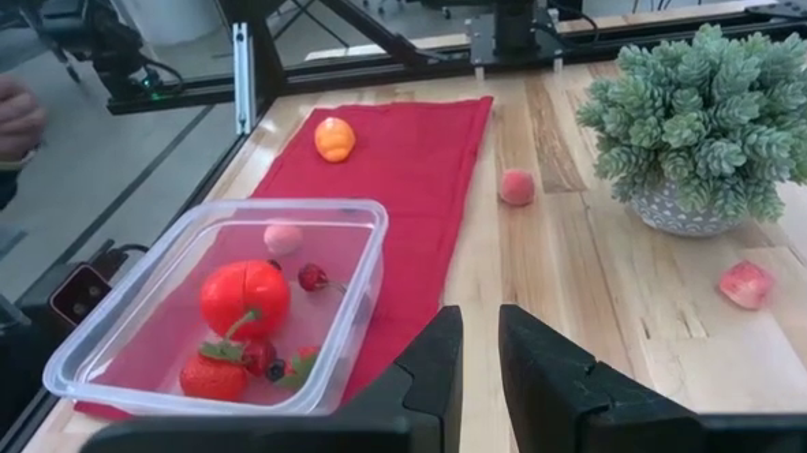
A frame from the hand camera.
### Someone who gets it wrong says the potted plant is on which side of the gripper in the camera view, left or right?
left

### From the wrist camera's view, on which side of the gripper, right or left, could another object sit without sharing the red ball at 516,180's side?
left

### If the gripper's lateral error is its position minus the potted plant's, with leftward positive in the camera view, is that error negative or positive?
positive

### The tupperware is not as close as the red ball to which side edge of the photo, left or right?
right

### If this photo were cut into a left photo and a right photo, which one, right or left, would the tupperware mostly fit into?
left

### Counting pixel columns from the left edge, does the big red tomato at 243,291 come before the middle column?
yes

